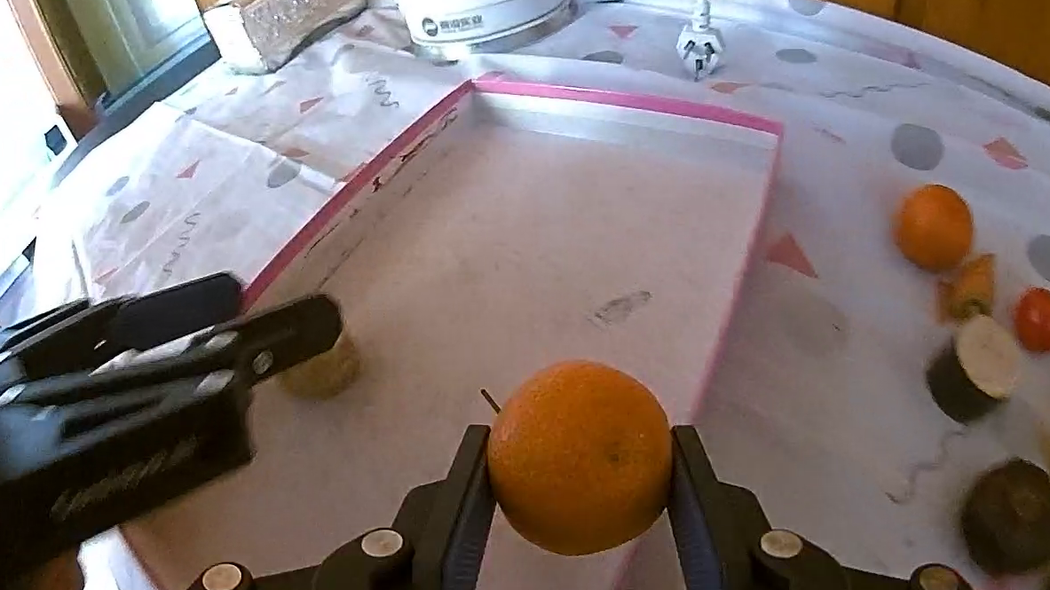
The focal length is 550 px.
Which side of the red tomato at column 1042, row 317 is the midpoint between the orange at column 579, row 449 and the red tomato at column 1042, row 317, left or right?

left

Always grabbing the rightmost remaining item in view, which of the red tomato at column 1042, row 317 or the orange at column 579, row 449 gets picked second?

the orange

